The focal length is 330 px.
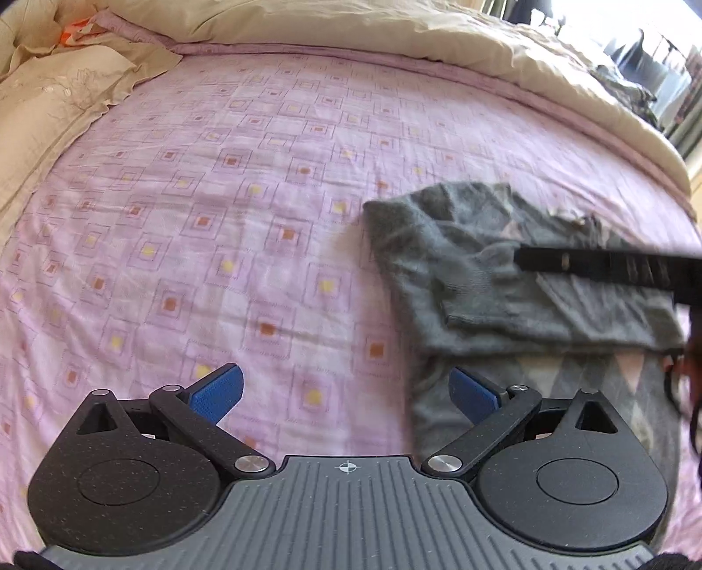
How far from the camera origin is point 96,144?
1.060 feet

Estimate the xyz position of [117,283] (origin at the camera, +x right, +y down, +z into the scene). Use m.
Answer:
(-0.200, -0.009, 0.235)

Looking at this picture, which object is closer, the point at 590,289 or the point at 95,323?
the point at 95,323

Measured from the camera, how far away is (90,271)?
235 millimetres

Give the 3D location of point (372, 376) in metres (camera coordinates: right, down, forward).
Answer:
(0.017, 0.059, 0.230)

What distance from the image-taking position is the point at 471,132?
1.365ft

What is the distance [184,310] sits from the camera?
0.234 meters

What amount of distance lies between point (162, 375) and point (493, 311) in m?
0.262

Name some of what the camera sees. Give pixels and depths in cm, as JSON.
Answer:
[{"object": "cream duvet", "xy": [351, 26], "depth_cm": 44.7}, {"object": "grey sweater", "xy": [482, 280], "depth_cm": 26.2}, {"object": "pink patterned sheet", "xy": [219, 219], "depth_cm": 27.9}]

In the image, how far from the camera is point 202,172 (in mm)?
306

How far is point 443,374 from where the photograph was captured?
230 millimetres

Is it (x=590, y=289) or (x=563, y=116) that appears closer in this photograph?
(x=590, y=289)

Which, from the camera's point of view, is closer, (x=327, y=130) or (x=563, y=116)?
(x=327, y=130)

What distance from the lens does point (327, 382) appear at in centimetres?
22.4

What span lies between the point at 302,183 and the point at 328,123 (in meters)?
0.123

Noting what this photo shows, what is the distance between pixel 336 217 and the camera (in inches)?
11.62

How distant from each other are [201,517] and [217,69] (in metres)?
0.617

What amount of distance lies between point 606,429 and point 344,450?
16.9 cm
